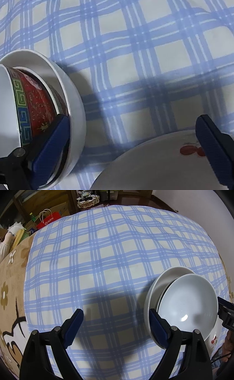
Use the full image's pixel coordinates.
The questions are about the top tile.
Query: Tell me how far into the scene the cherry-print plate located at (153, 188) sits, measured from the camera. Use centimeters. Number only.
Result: 14.8
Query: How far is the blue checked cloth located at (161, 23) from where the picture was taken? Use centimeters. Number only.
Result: 15.9
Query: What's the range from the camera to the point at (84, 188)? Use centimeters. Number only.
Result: 17.6
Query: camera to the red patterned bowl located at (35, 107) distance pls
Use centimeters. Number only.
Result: 11.9
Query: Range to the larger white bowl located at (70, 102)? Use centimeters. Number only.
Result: 12.8
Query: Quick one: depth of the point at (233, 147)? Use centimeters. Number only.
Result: 6.9
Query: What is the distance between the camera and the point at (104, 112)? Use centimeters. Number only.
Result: 17.4
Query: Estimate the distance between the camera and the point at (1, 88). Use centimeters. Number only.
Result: 15.1
